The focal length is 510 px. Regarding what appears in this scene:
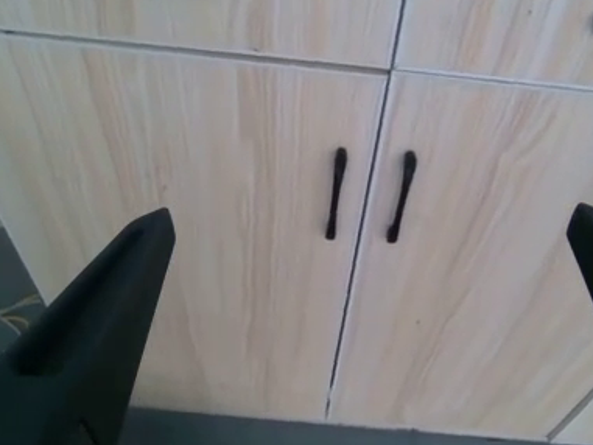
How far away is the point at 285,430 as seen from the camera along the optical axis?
1.078 m

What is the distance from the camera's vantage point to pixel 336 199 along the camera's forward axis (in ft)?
1.863

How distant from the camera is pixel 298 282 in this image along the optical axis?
27.71 inches

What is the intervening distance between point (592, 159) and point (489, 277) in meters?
0.208

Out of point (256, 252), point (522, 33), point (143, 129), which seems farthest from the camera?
point (256, 252)

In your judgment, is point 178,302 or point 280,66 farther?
point 178,302

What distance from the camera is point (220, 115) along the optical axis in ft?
1.711

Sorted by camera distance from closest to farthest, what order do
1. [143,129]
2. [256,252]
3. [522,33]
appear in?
[522,33], [143,129], [256,252]

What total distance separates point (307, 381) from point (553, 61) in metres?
0.674

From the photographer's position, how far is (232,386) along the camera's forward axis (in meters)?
0.965

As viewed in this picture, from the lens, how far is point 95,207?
632mm

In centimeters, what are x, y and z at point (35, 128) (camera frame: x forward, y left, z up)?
(55.4, 26.6, 9.6)

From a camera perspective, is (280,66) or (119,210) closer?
(280,66)

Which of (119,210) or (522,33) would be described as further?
(119,210)

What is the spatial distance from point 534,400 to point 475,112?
67.6cm

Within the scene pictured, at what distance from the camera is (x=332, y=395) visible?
96.7 cm

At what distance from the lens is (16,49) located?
49.1 cm

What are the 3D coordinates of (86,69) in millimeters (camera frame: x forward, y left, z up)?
(499, 193, 141)

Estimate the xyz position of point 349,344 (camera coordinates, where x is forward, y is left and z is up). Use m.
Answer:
(0.814, -0.086, -0.197)

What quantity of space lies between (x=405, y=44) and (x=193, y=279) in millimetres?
425

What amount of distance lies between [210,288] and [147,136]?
25.9cm

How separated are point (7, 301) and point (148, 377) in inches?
20.86

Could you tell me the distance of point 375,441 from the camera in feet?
3.480
